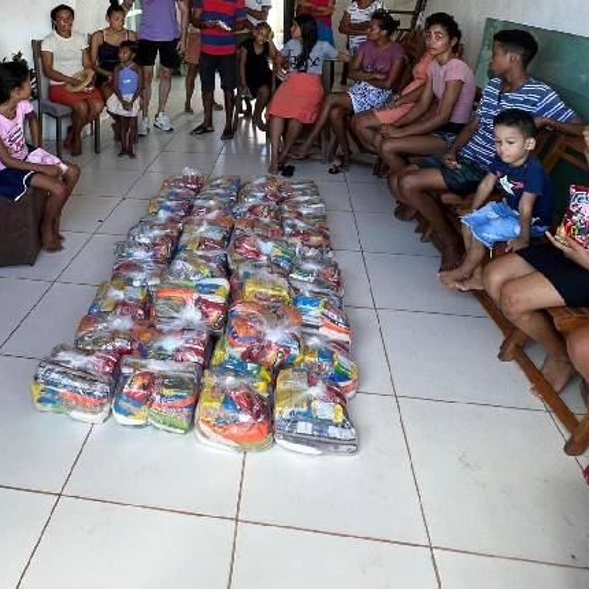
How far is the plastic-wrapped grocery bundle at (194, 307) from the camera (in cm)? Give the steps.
Opposite edges: (150, 304), (228, 304)
True size ≈ 28.6 cm
Size in the image = 228 - 150 = 78 px
Focal length ≈ 640 px
Depth = focal length · true size / size in the image = 640 · 28.6 / 78 = 234.7 cm
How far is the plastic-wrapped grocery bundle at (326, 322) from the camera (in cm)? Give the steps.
Opposite edges: (294, 296), (351, 344)
True size ≈ 27.9 cm
Size in the image = √((351 - 294)² + (344 - 296)²) = 75 px
Depth = focal length · true size / size in the image = 640 · 27.9 / 75 = 238.1 cm
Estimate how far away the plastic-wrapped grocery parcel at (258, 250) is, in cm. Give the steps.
Opposite edges: (229, 245), (296, 256)
True size ≈ 30.0 cm
Size in the image = √((296 - 229)² + (256 - 245)²) = 68 px
Depth = focal length · true size / size in the image = 640 · 30.0 / 68 = 282.4 cm
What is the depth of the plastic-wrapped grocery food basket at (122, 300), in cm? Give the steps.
Opposite edges: (92, 299), (149, 306)
True size ≈ 22.1 cm
Size in the image = √((149 - 92)² + (306 - 299)²) = 57 px
Depth = focal length · true size / size in the image = 640 · 22.1 / 57 = 248.1 cm
